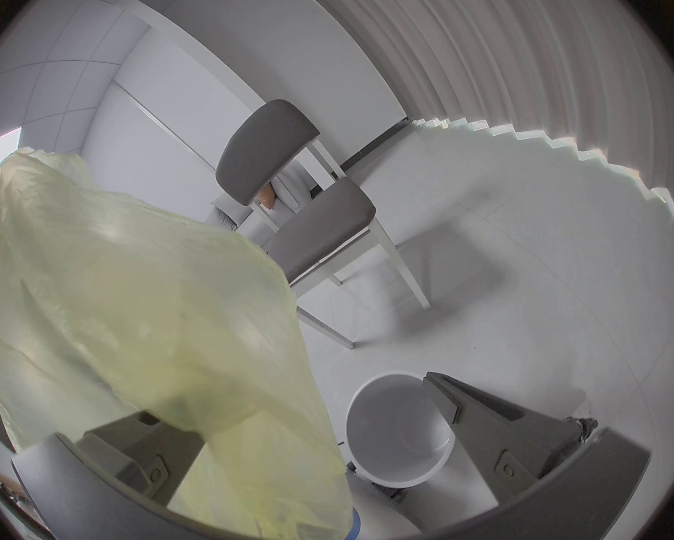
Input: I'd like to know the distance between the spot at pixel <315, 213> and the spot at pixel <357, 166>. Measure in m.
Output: That's roughly 1.73m.
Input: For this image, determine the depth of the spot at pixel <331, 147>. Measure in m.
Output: The depth is 1.98m.
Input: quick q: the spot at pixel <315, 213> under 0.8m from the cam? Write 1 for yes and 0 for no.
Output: 1
